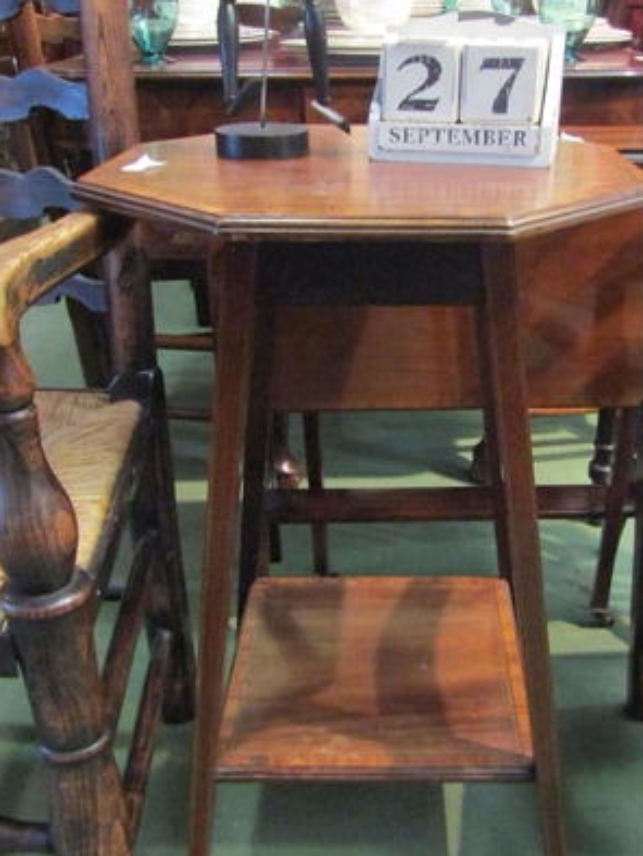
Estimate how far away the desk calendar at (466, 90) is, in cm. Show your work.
Opposite edges: (372, 94), (562, 94)
Actual span ≈ 15.9 cm
Span in pixels = 562 - 372 = 190 px
Focal length ≈ 910 px
Depth = focal length * actual span / span in pixels = 910 * 15.9 / 190 = 76.2 cm
